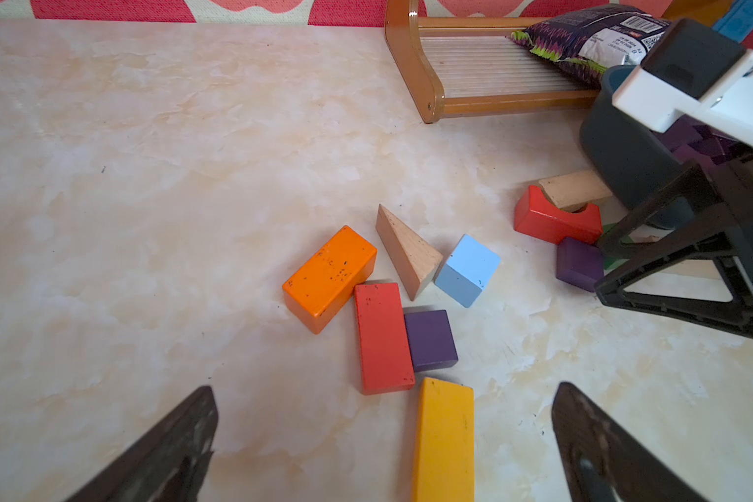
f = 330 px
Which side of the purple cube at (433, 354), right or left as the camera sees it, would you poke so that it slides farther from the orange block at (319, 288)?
left
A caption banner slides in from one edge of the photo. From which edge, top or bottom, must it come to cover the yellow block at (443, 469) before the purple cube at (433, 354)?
bottom
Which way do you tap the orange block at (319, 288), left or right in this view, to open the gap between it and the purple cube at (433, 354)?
left
